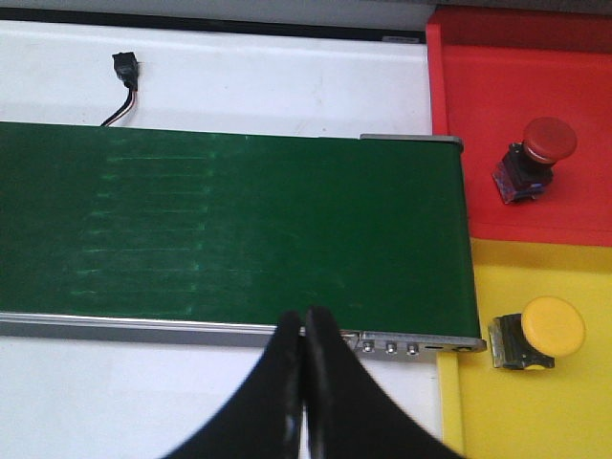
side offset from the jaws to the yellow button seen at (553,325) (m): 0.151 to the right
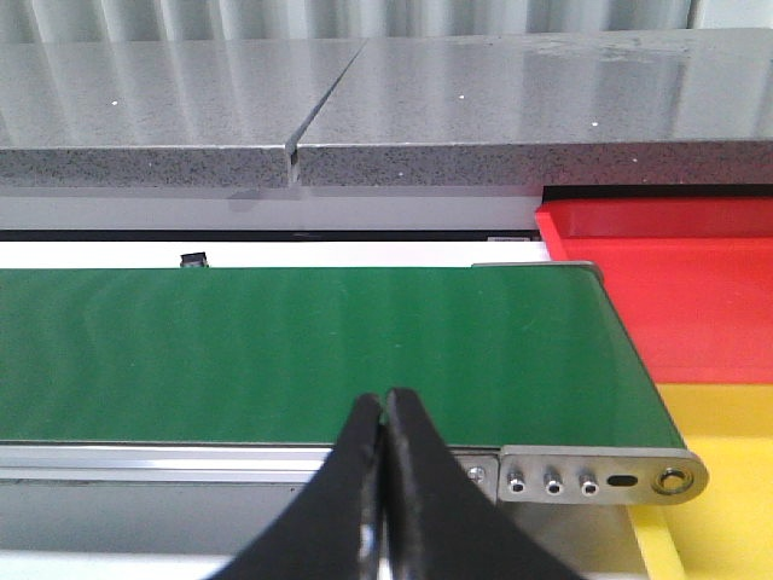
side offset from the jaws to the green conveyor belt (m): 0.062 to the right
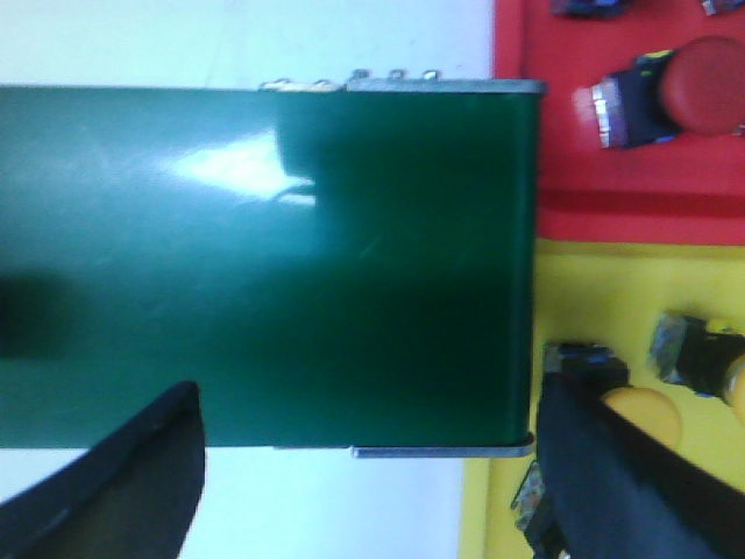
side offset from the jaws to the red tray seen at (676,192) (m): 0.156 to the right
